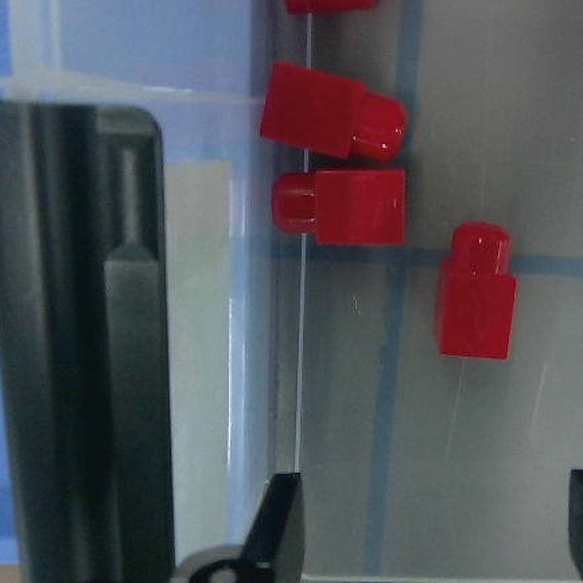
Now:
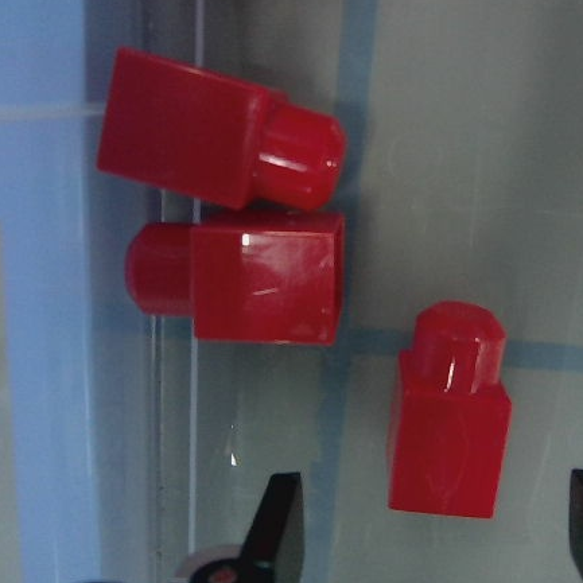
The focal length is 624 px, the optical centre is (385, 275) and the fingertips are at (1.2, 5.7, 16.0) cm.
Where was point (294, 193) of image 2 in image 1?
[376, 149]
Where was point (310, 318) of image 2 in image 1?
[390, 228]
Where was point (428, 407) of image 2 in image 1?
[463, 286]
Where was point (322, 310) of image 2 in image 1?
[397, 222]
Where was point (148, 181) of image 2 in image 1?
[291, 142]
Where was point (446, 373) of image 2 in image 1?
[475, 263]
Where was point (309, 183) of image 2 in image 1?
[385, 142]
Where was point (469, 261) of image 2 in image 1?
[485, 198]
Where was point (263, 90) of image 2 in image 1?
[359, 84]
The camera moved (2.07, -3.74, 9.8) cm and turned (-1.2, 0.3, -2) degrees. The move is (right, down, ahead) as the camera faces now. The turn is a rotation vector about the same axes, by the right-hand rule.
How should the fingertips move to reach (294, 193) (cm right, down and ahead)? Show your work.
In image 1: (376, 149)
Lens distortion: small
Corrected for the turn = (376, 149) rotated by (1.2, -0.3, 2) degrees = (377, 135)
Shift in x = 377 − 294 = 83 px
Pixels from centre = 377 − 385 = -8 px
Depth = (focal length × move right − pixels from centre × move ahead) ÷ shift = (624 × 2.07 − (-8) × 9.8) ÷ 83 = (1291.68 − (-78.4)) ÷ 83 = 1370.08 ÷ 83 = 16.5 cm
Right of the camera = (x − centre x) × depth ÷ focal length = (294 − 385) × 16.5 ÷ 624 = -2.4 cm
Down from the camera = (y − centre y) × depth ÷ focal length = (193 − 275) × 16.5 ÷ 624 = -2.2 cm
Offset = (right, down, depth) − fingertips = (-2.4, -2.2, 16.5) − (1.2, 5.7, 16.0) = (-3.6, -7.9, 0.5) cm
Would the fingertips close on that exact spot? no
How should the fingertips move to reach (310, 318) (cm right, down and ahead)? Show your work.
In image 1: (390, 228)
Lens distortion: small
Corrected for the turn = (390, 228) rotated by (1.2, -0.3, 2) degrees = (389, 215)
Shift in y = 215 − 318 = -103 px
Pixels from centre = 215 − 275 = -60 px
Depth = (focal length × move down − pixels from centre × move ahead) ÷ shift = (624 × (-3.74) − (-60) × 9.8) ÷ (-103) = (-2333.76 − (-588)) ÷ (-103) = -1745.76 ÷ (-103) = 16.9 cm
Right of the camera = (x − centre x) × depth ÷ focal length = (310 − 385) × 16.9 ÷ 624 = -2.0 cm
Down from the camera = (y − centre y) × depth ÷ focal length = (318 − 275) × 16.9 ÷ 624 = 1.2 cm
Offset = (right, down, depth) − fingertips = (-2.0, 1.2, 16.9) − (1.2, 5.7, 16.0) = (-3.2, -4.5, 0.9) cm
Would the fingertips close on that exact spot? no
